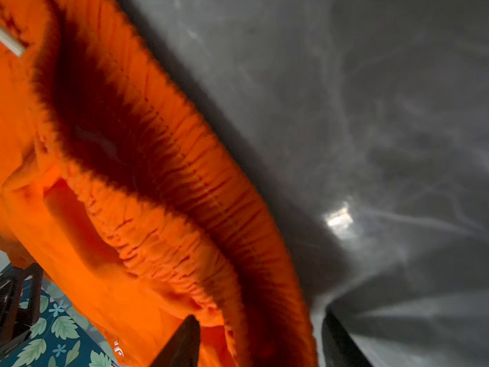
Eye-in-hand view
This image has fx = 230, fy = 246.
Query: I'm aiming for the white drawstring: left or right from here?
Result: left
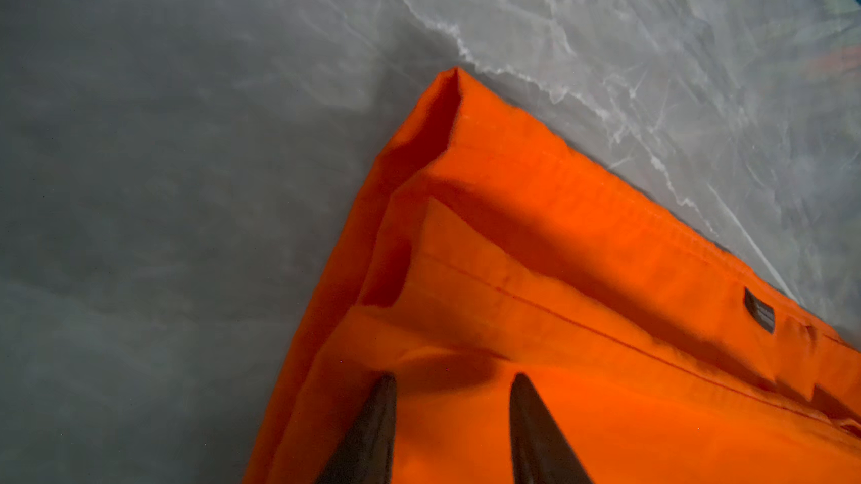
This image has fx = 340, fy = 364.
Query: I'm aiming for the small dark label: left or right from here?
Result: right
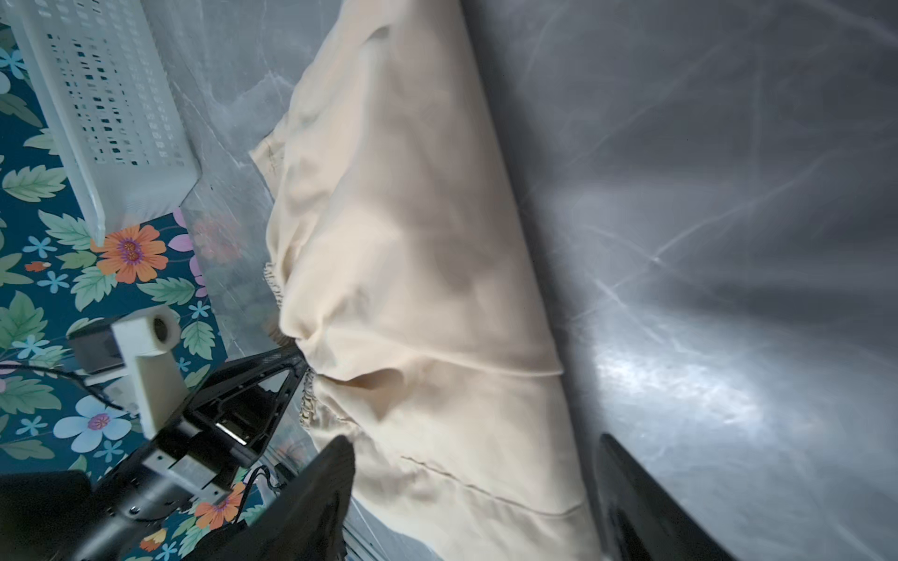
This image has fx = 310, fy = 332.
Query: I'm aiming for the beige fabric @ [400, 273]: left or right from here?
Result: left
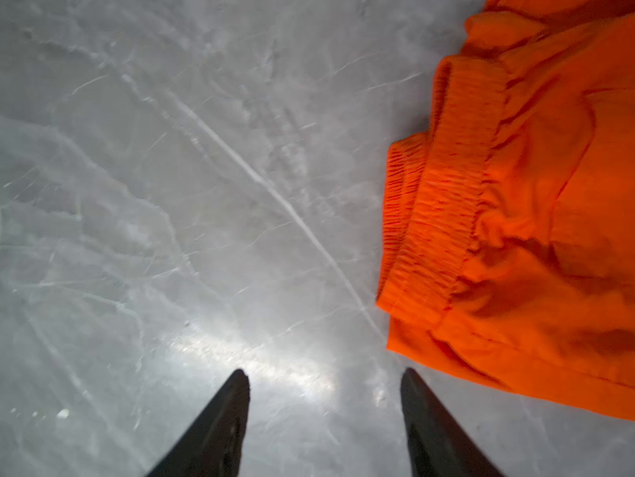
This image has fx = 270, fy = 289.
Query: I'm aiming for the orange shorts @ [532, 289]: left or right from here?
Result: right
